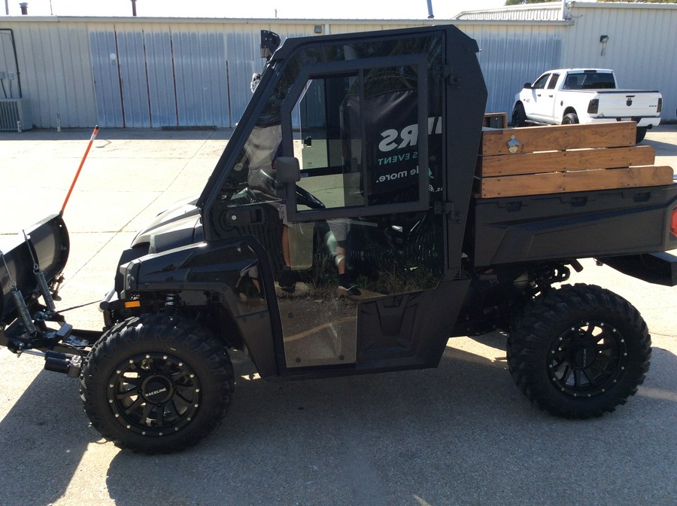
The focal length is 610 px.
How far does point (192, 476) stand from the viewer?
3.22m

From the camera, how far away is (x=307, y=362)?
345cm

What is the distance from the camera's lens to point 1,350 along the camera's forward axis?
4.70 metres

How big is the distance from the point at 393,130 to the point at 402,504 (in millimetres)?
1869

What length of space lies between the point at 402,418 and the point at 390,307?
2.52 feet

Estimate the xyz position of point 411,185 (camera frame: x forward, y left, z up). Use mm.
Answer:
(3225, -384, 356)

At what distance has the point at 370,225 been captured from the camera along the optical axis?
3.34m

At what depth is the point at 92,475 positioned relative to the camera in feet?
10.5

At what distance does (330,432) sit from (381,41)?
222 centimetres

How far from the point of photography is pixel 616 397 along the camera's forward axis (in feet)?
12.0

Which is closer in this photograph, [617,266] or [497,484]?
[497,484]

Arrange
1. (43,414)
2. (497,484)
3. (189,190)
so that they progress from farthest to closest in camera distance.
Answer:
(189,190) > (43,414) > (497,484)

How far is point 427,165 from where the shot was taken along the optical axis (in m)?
3.18

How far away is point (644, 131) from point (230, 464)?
15.1 metres

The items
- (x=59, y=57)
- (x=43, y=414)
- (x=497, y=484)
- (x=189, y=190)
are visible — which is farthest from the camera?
(x=59, y=57)

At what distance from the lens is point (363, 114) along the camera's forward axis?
10.1ft

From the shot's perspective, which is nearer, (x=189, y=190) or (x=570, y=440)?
(x=570, y=440)

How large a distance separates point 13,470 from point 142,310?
106cm

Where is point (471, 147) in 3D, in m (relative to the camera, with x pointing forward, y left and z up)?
(3.25, -0.71, 0.56)

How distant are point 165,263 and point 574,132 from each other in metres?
2.35

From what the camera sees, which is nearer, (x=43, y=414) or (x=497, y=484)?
(x=497, y=484)

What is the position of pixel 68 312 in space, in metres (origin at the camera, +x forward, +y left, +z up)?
(5.42, 2.40, -0.53)

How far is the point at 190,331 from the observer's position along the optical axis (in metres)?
3.24
